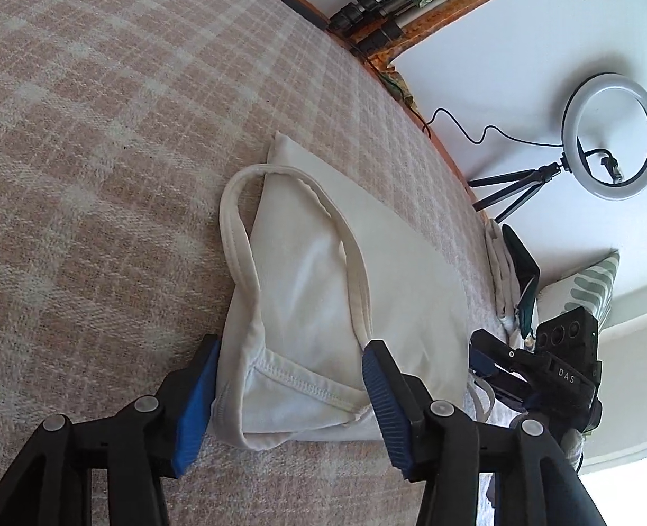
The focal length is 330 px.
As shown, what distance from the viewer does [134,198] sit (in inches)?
4.45

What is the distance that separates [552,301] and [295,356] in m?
1.067

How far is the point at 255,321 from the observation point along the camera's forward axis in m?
0.114

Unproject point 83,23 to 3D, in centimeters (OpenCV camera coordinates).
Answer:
(-12.8, -13.4, 10.5)

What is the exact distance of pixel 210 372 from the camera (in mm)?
97

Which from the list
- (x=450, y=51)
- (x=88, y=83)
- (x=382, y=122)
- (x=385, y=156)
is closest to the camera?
(x=88, y=83)

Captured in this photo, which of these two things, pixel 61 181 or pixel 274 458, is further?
pixel 274 458

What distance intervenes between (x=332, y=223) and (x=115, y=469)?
14.4 centimetres

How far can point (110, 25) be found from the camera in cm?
11.8

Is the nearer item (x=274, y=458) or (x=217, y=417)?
(x=217, y=417)

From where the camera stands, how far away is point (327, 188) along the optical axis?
18.6 centimetres

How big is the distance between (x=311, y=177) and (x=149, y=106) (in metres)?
0.091

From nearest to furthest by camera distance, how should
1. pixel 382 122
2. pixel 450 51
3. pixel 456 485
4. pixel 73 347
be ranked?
pixel 456 485, pixel 73 347, pixel 382 122, pixel 450 51

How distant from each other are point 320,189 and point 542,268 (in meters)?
1.039

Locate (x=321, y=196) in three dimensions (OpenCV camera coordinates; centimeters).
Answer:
(-0.1, -3.4, 16.6)

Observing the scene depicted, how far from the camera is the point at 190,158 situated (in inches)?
5.44

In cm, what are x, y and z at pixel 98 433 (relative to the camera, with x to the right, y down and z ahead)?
(-5.5, 4.4, 5.9)

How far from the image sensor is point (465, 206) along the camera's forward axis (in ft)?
1.663

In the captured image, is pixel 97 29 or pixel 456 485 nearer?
pixel 456 485

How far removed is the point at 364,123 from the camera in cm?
29.4

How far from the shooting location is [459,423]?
2.79 inches

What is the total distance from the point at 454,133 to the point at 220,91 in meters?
0.503

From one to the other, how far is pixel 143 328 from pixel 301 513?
0.369 ft
